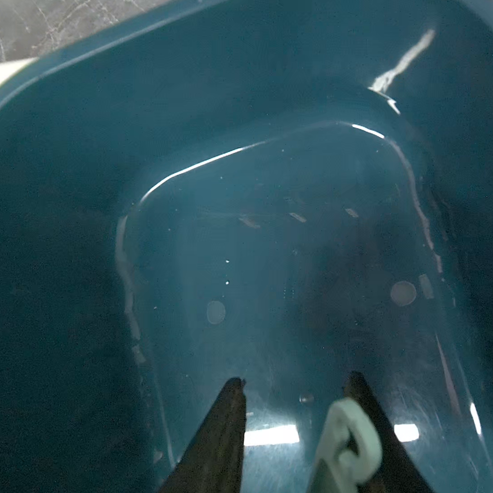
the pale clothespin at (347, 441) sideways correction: 9 millimetres to the right
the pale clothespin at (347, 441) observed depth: 76 millimetres
